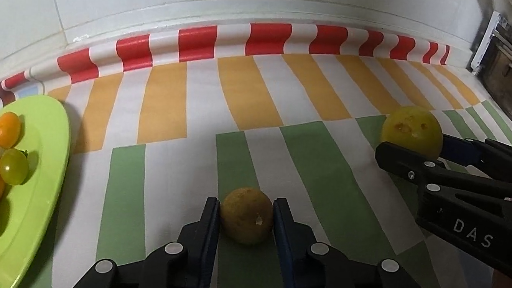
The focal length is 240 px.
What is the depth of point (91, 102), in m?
0.190
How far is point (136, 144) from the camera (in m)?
0.160
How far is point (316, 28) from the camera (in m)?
0.228
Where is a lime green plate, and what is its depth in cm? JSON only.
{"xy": [47, 134], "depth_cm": 14.4}
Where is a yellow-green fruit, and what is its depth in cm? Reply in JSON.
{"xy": [245, 208], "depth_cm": 10.5}
